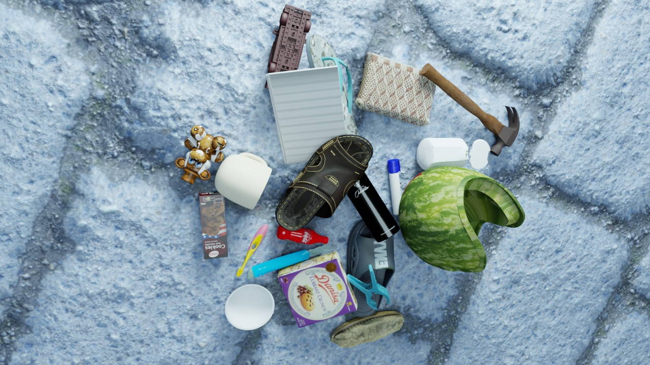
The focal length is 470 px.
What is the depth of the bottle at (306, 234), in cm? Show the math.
Edge pixels: (277, 231), (328, 240)
Physical size across the line of sight ≈ 12.0 cm
Size in pixels = √((328 − 277)² + (240 − 231)²) = 52 px
Distance from the camera = focal length × physical size ÷ size in pixels = 470 × 12.0 ÷ 52 = 108.5 cm
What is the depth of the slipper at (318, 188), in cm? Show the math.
Edge pixels: (361, 136), (288, 230)
Physical size across the line of sight ≈ 25.1 cm
Size in pixels = √((361 − 288)² + (230 − 136)²) = 119 px
Distance from the camera = focal length × physical size ÷ size in pixels = 470 × 25.1 ÷ 119 = 99.1 cm
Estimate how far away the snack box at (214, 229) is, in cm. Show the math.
Edge pixels: (211, 192), (217, 258)
Physical size across the line of sight ≈ 14.3 cm
Size in pixels = √((217 − 211)² + (258 − 192)²) = 66 px
Distance from the camera = focal length × physical size ÷ size in pixels = 470 × 14.3 ÷ 66 = 101.8 cm
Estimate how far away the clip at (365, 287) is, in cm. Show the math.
Edge pixels: (347, 274), (389, 303)
Physical size across the line of sight ≈ 11.8 cm
Size in pixels = √((389 − 347)² + (303 − 274)²) = 51 px
Distance from the camera = focal length × physical size ÷ size in pixels = 470 × 11.8 ÷ 51 = 108.7 cm
